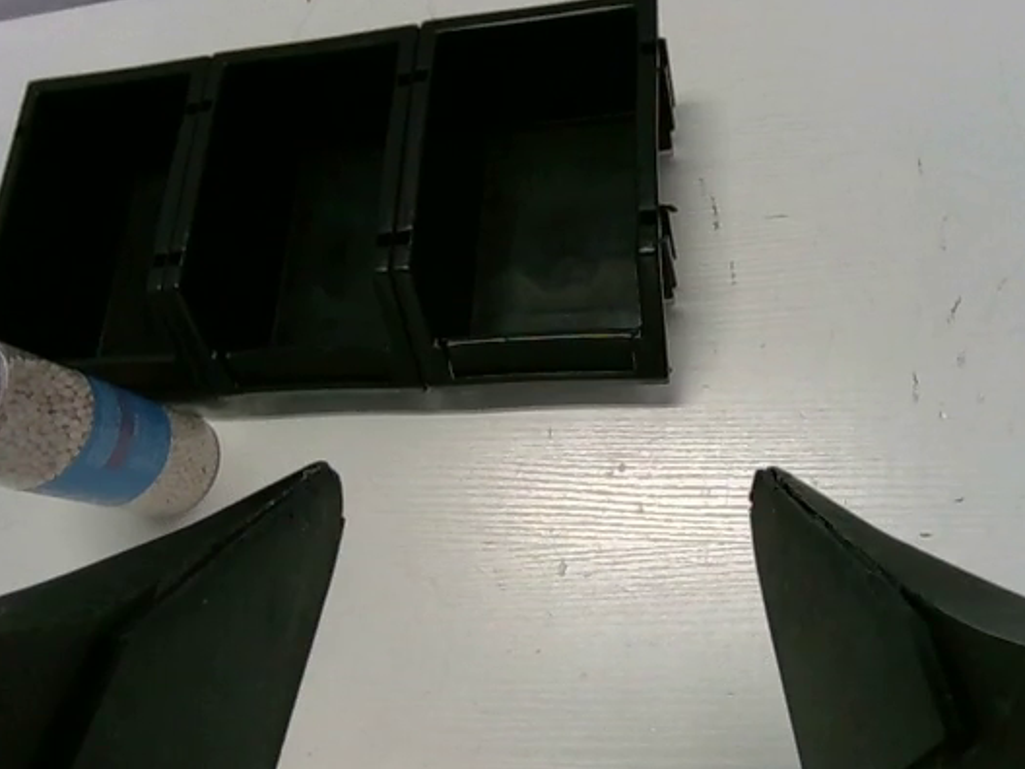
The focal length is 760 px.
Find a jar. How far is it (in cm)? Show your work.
Location: (43, 428)
Edge pixels: (54, 496), (93, 378)
Size in pixels = sqrt((93 - 54)^2 + (496 - 378)^2) = 124 px
Physical size ≈ 5.6 cm
Depth = focal length * physical size / size in pixels = 760 * 5.6 / 124 = 34.3 cm
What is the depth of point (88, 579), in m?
0.089
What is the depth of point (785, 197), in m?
0.397
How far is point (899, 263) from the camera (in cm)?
37.3
